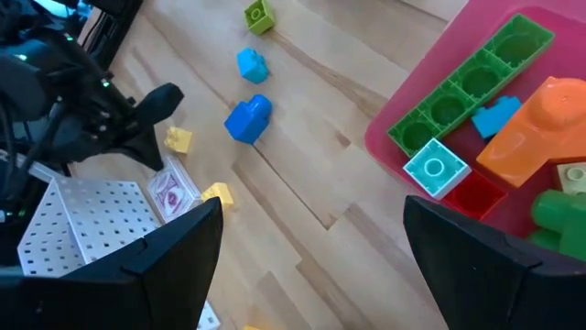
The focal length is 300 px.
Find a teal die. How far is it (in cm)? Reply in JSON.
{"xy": [436, 169], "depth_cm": 21.5}
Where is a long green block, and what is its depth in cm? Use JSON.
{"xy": [522, 40], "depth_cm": 21.9}
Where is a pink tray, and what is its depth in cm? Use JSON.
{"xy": [560, 14], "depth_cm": 23.4}
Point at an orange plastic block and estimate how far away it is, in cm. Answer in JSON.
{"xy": [540, 137], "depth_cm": 17.7}
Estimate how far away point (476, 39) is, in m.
0.260
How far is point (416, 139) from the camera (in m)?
0.251
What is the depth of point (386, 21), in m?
0.310
